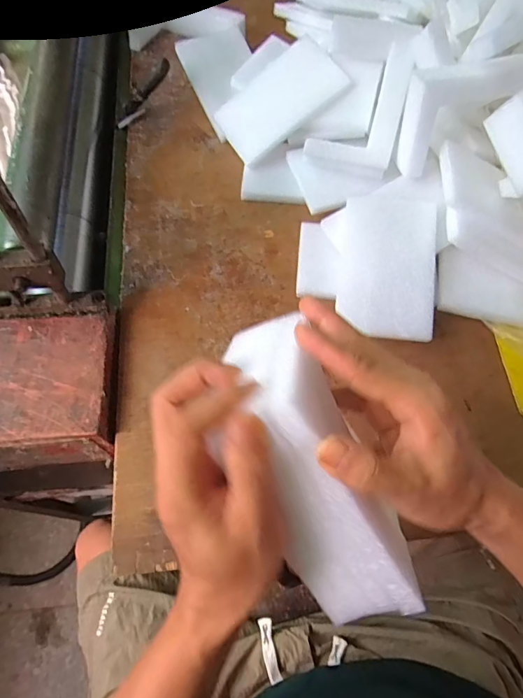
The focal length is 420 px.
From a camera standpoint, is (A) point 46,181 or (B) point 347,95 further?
(B) point 347,95

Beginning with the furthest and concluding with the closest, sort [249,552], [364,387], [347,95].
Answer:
[347,95], [364,387], [249,552]

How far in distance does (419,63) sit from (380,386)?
18.85 inches

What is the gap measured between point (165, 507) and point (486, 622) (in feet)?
1.598

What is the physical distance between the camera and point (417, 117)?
1.588 ft

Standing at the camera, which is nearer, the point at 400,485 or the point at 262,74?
the point at 400,485

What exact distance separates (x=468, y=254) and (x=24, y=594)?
1.252m

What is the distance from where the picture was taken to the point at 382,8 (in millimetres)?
636

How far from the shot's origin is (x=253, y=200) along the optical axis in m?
0.593

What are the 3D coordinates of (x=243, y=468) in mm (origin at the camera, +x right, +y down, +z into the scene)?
(-9, 60, 213)

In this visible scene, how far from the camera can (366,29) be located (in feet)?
1.840

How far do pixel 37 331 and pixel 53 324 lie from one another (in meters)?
0.019

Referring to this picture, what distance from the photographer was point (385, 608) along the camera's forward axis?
0.882 feet

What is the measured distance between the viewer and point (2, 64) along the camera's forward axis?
757 mm

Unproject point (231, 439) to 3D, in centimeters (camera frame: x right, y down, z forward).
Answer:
(-1.5, 4.6, 21.3)

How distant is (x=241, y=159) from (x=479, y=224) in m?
0.338

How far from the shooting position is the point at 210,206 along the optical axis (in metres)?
0.595

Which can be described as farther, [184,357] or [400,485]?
[184,357]

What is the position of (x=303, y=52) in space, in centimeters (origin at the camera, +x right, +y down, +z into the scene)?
(6.1, -42.5, 61.0)

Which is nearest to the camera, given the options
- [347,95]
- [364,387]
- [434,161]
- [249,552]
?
[249,552]

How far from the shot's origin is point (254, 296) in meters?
0.533

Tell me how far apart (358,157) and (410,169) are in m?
0.075

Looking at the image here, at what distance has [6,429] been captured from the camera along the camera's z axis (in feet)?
1.393
